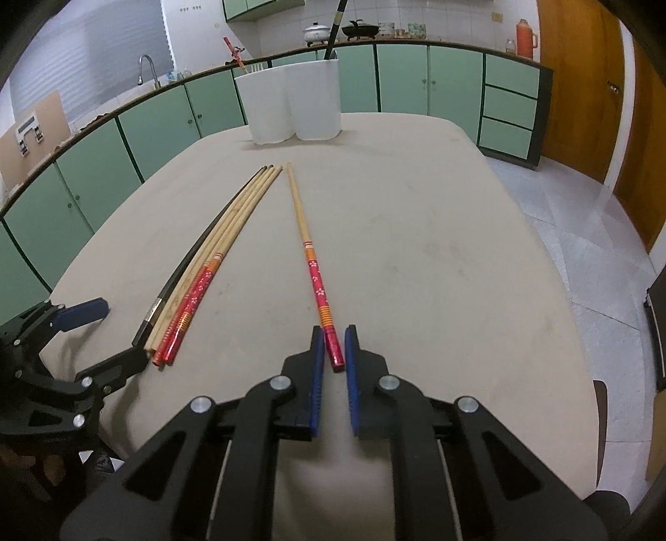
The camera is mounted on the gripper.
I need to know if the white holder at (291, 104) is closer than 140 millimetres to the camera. No
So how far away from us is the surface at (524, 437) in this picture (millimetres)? 76 millimetres or so.
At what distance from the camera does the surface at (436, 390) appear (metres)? That's 0.104 metres.
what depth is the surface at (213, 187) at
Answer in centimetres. The camera is 27.8 centimetres from the surface at (213, 187).
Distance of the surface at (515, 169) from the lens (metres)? About 1.292 metres from the camera.
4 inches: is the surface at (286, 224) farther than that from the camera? Yes
